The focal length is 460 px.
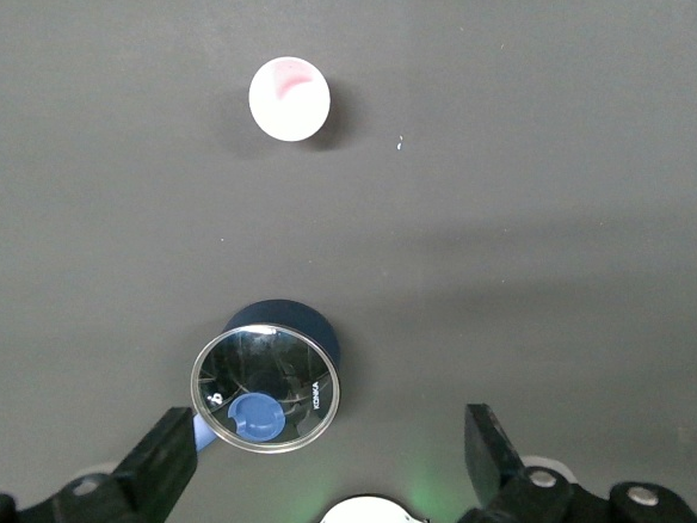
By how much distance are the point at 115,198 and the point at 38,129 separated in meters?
0.110

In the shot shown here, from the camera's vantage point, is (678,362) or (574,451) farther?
(574,451)

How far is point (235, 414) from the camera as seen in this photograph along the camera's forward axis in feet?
1.620

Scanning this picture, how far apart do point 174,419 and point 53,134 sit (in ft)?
1.722

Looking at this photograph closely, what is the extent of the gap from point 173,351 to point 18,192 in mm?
266

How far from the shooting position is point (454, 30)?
1.584 ft

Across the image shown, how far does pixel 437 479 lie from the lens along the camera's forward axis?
0.669 m

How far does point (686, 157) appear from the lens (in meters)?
0.512

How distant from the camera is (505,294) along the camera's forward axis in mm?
574

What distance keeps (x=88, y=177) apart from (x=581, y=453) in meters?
0.743

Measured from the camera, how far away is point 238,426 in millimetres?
497

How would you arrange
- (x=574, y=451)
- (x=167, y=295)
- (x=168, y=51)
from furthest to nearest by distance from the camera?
(x=574, y=451) → (x=167, y=295) → (x=168, y=51)

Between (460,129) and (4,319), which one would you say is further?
(4,319)

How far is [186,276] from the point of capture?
1.916 feet

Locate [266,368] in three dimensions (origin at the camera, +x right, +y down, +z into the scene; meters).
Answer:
(-0.094, 0.123, 0.535)

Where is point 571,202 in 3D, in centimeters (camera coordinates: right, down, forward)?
(26.2, -6.9, 53.5)

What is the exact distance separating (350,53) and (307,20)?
2.18 inches

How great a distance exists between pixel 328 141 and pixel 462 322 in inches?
11.04

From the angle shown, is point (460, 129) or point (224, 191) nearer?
point (460, 129)

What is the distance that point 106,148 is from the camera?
537mm

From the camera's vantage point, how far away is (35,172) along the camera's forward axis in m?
0.549

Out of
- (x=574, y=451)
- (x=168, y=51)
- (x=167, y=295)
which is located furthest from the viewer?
(x=574, y=451)

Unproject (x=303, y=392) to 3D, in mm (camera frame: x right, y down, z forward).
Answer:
(-51, 151, 537)
